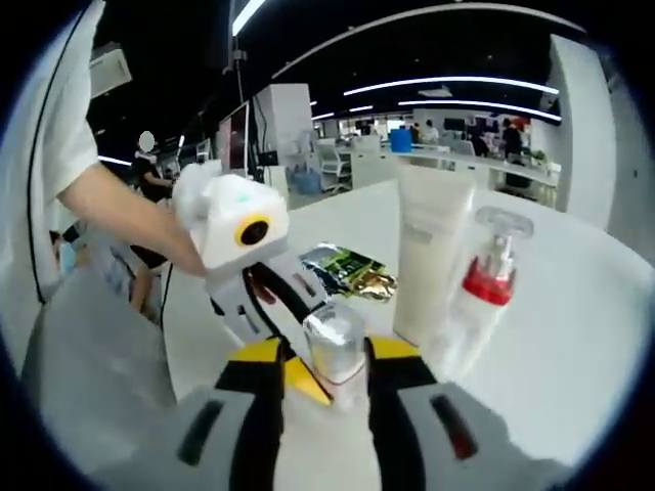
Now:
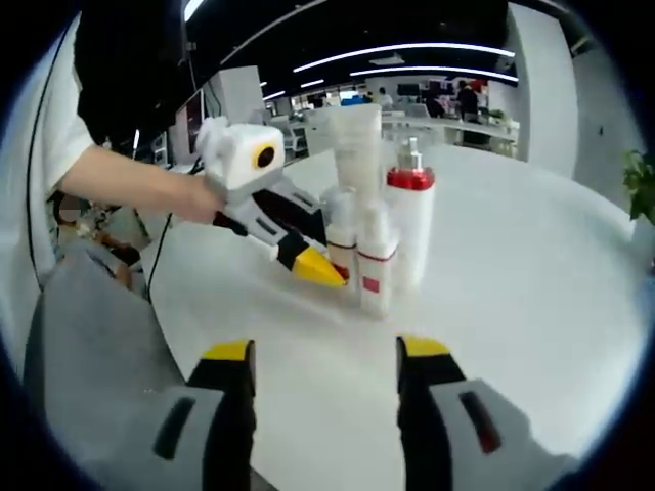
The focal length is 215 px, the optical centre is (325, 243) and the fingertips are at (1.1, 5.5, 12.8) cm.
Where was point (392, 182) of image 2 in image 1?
[468, 287]
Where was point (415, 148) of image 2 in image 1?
[506, 251]
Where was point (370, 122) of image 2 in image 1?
[455, 200]
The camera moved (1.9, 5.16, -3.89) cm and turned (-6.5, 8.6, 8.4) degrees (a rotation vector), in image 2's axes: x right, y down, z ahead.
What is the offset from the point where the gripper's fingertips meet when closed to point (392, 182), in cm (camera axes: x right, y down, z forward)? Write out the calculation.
In image 1: (468, 287)
Lens distortion: too large to triangulate
Estimated depth ~ 16.4 cm
Right of the camera ~ 5.4 cm
Down from the camera ~ -5.0 cm
Offset = (right, down, depth) - fingertips = (5.4, -5.0, 16.4) - (1.1, 5.5, 12.8) = (4.3, -10.5, 3.6) cm
Would the fingertips close on that exact spot? no
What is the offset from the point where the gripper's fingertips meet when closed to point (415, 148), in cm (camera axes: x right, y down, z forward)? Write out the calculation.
In image 1: (506, 251)
Lens distortion: too large to triangulate
Estimated depth ~ 14.4 cm
Right of the camera ~ 6.9 cm
Down from the camera ~ -7.3 cm
Offset = (right, down, depth) - fingertips = (6.9, -7.3, 14.4) - (1.1, 5.5, 12.8) = (5.8, -12.8, 1.6) cm
Would the fingertips close on that exact spot? no
